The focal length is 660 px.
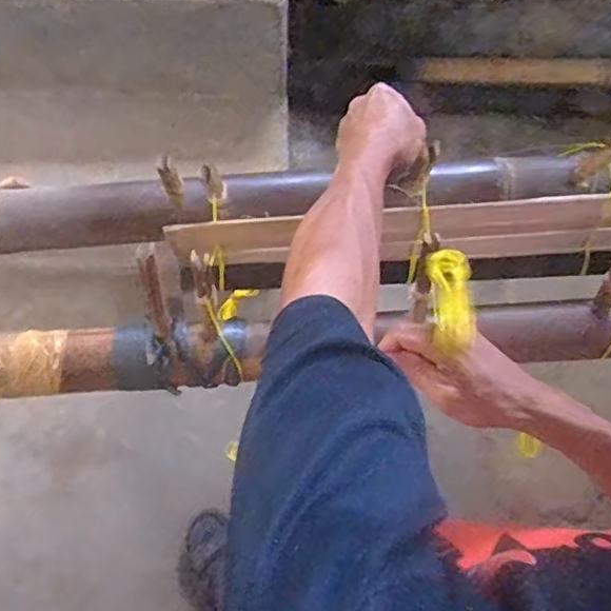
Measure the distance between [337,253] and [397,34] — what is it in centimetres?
136.7

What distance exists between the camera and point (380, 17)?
1.529 metres

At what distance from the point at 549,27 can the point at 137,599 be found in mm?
1598

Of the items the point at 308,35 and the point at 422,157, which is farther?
the point at 308,35

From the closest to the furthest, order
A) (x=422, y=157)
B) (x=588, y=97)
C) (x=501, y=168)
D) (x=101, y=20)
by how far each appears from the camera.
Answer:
(x=422, y=157)
(x=501, y=168)
(x=101, y=20)
(x=588, y=97)

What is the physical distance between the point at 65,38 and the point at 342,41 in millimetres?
648

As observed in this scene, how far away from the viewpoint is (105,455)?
4.231 feet

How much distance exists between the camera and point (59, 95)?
4.226 ft

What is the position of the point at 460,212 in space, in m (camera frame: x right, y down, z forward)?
(0.123, -0.074, 0.522)

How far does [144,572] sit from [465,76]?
1.375 m

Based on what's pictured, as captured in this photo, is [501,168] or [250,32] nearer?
[501,168]

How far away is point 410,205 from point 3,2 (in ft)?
3.184

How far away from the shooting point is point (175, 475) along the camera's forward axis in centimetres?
130.3

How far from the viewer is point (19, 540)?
1.220 m

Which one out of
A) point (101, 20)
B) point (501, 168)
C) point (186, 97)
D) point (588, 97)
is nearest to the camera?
point (501, 168)

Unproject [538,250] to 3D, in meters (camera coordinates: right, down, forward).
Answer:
(0.200, -0.047, 0.562)

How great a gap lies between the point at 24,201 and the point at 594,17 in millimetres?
1589

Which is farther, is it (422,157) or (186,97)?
(186,97)

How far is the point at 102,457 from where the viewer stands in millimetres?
1287

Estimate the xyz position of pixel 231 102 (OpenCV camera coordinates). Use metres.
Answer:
(-0.147, -0.401, 1.304)

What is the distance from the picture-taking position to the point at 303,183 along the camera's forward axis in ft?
1.829

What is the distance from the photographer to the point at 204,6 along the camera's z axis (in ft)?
3.835

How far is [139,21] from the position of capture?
3.860ft
